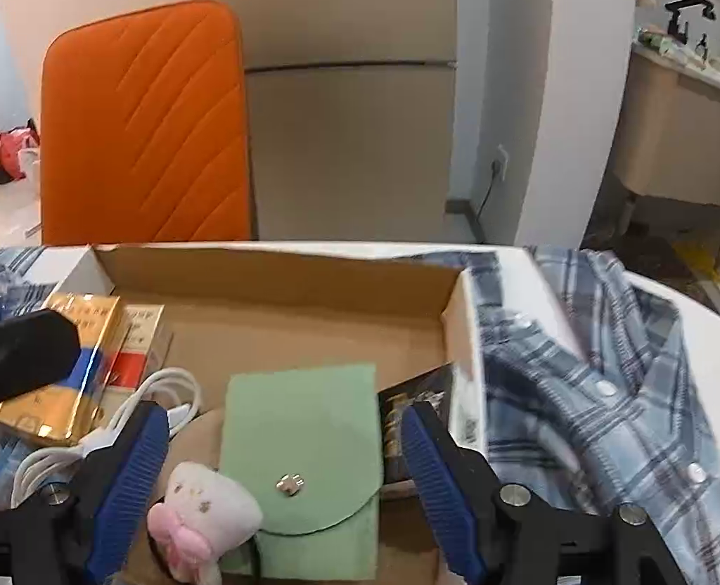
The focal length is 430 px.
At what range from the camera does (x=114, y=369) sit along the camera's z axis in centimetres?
19.6

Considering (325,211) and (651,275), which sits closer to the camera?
(325,211)

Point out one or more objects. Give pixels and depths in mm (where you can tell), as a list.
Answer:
- white cable (114, 423)
- dark packet (438, 386): 167 mm
- cardboard box (465, 313): 213 mm
- green pouch (307, 440): 170 mm
- sink counter (701, 131)
- orange chair (145, 124): 446 mm

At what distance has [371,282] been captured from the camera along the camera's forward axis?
0.245 meters

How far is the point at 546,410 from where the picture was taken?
0.193 metres

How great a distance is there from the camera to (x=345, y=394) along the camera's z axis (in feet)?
0.593

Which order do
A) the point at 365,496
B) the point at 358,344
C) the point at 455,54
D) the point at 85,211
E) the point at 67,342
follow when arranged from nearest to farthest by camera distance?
1. the point at 67,342
2. the point at 365,496
3. the point at 358,344
4. the point at 85,211
5. the point at 455,54

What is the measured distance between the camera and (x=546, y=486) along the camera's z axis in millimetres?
178

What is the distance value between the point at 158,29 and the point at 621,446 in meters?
0.554

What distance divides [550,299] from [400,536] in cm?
19.6

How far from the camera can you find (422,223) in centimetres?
106.4

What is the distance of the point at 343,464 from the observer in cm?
16.1

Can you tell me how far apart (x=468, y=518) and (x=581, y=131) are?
1128 mm

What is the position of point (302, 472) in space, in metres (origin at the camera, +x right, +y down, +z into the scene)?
(-0.021, 0.072, 0.161)

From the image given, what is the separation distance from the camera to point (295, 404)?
0.182 m

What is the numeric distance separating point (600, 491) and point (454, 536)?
0.123m

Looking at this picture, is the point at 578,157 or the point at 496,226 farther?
the point at 496,226

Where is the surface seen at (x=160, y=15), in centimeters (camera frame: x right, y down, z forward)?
(-21.2, -32.1, 38.1)
